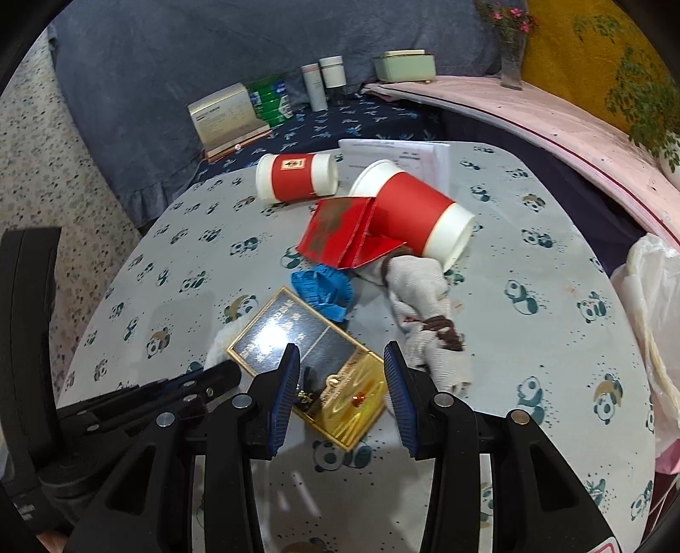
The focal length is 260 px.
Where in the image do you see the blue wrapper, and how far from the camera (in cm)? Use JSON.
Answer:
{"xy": [323, 289], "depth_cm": 18.0}

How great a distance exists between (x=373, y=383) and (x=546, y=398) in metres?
0.115

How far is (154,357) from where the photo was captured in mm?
201

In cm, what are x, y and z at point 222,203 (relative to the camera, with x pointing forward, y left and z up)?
(37.5, 19.0, 13.1)

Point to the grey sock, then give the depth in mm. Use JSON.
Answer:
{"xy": [425, 315], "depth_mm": 147}

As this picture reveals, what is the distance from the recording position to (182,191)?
0.769 meters

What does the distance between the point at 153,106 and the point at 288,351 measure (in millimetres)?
939

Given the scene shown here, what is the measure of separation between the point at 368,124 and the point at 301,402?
66.6 cm

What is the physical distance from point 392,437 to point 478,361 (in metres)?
0.072

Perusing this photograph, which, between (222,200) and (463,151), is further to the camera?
(222,200)

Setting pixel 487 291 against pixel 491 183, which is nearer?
pixel 487 291

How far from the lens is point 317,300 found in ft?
0.576

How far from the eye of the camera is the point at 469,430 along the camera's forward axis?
0.202ft

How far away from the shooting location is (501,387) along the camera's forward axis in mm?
133

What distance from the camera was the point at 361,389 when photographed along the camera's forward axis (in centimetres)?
13.7

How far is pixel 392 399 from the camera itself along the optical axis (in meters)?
0.098

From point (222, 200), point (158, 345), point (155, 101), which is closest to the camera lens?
point (158, 345)

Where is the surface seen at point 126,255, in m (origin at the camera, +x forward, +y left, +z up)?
(0.583, 0.635, 0.089)

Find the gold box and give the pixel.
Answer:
[306, 353]

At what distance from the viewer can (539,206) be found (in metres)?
0.231
